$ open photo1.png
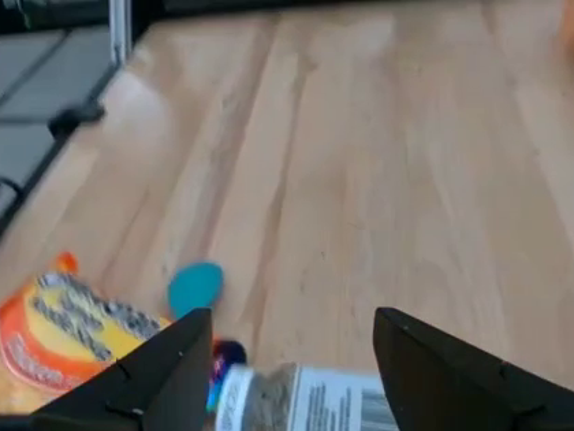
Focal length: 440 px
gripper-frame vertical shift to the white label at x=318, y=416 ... 7.8 centimeters down
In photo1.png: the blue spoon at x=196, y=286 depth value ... 28.8 centimeters
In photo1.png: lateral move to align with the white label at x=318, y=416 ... 1.9 centimeters right
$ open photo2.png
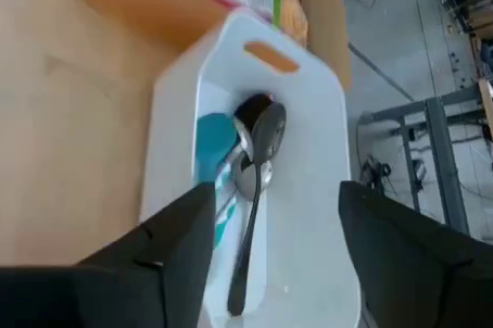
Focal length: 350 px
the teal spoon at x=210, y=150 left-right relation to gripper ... Left
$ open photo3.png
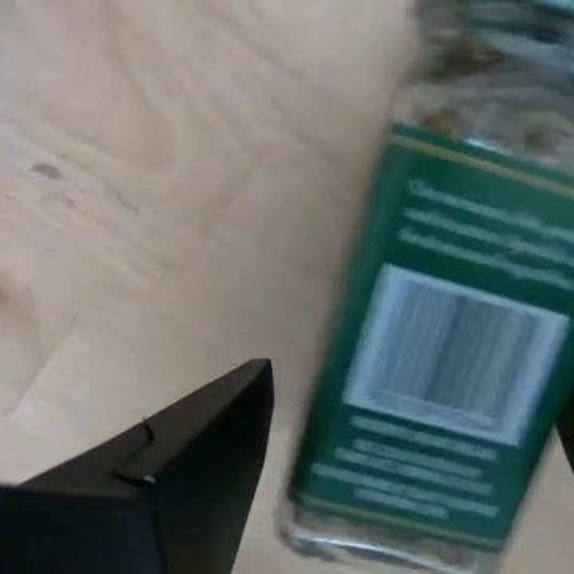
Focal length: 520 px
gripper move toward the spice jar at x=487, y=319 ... 0.9 centimeters right, 2.4 centimeters up and 2.4 centimeters back
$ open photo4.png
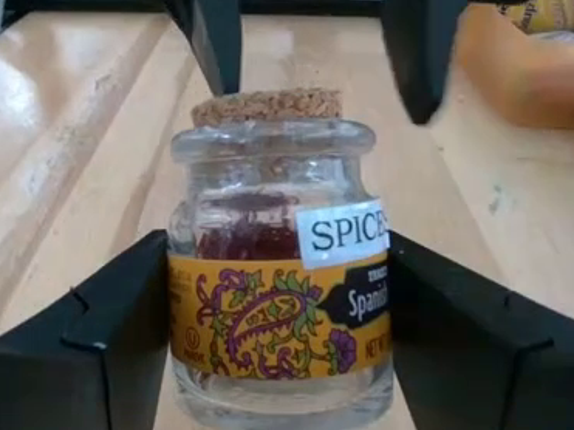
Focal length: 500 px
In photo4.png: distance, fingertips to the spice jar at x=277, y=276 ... 3.0 centimeters
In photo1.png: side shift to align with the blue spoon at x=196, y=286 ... 4.6 centimeters left
